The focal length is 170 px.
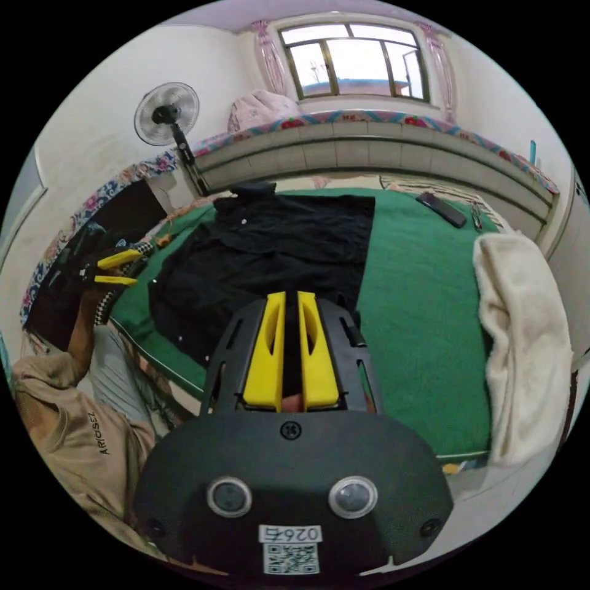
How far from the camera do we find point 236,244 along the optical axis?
495 millimetres

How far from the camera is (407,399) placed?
20.0cm

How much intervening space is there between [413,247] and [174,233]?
1.06m

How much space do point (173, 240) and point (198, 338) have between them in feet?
2.24

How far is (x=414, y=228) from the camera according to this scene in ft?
1.30

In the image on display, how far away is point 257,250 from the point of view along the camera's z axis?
1.486 ft

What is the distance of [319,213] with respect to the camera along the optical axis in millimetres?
504

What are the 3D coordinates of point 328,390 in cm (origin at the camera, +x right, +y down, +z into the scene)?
(1.3, 3.7, 6.3)

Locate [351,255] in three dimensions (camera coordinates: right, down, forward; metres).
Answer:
(0.125, -0.096, 0.372)

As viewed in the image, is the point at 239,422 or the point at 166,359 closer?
the point at 239,422

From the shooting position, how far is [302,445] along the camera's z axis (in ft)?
0.13

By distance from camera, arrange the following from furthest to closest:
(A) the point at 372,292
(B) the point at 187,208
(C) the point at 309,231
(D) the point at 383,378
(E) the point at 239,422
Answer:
(B) the point at 187,208
(C) the point at 309,231
(A) the point at 372,292
(D) the point at 383,378
(E) the point at 239,422

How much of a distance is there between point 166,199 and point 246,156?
833mm

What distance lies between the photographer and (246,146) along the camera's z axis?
1024 millimetres

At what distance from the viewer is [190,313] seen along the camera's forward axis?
363 mm

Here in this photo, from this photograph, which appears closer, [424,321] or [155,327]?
[424,321]

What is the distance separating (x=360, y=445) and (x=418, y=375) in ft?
0.84

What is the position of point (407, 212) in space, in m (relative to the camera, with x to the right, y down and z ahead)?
(0.354, -0.273, 0.442)

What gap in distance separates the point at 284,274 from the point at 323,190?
18.16 inches

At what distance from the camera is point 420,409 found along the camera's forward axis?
185 millimetres

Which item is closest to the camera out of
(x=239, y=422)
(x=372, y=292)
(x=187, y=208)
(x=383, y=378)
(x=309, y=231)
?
(x=239, y=422)

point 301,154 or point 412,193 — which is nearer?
point 412,193

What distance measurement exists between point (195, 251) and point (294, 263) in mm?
390
